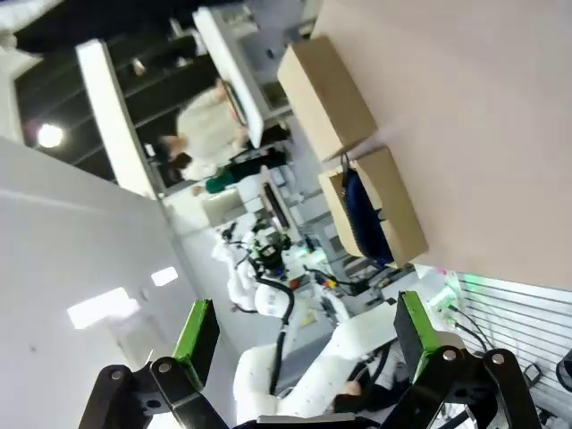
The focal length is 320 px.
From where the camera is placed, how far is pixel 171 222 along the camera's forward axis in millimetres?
5803

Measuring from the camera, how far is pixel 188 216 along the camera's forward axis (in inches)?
232.21

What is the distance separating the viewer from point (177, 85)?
6.17 metres

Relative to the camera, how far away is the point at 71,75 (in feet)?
16.74

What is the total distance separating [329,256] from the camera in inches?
91.70

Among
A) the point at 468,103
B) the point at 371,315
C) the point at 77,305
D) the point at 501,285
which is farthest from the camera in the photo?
the point at 77,305

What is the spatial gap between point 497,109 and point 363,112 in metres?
0.33

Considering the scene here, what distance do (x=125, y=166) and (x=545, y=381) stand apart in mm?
6503

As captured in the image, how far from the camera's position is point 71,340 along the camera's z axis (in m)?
1.82

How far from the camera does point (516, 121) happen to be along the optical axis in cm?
30.4

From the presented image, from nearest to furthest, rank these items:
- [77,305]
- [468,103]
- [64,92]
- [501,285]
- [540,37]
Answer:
[540,37], [468,103], [501,285], [77,305], [64,92]

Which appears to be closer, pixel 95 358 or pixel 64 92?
pixel 95 358

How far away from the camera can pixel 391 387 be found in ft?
8.37

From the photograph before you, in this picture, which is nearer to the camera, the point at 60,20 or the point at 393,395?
the point at 60,20

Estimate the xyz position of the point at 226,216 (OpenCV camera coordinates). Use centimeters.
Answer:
(-111.6, -7.7, 606.3)

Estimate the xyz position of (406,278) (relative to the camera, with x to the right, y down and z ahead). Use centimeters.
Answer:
(95.8, 45.9, 245.7)

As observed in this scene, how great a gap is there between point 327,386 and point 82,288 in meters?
2.34

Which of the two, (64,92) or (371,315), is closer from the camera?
(371,315)

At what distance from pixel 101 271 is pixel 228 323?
333.8cm

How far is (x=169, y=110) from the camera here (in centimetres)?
611.6

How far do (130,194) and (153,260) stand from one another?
3.733 feet

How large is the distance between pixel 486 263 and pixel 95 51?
755.1 centimetres

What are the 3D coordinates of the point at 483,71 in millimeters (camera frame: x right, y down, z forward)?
(239, -181, 315)
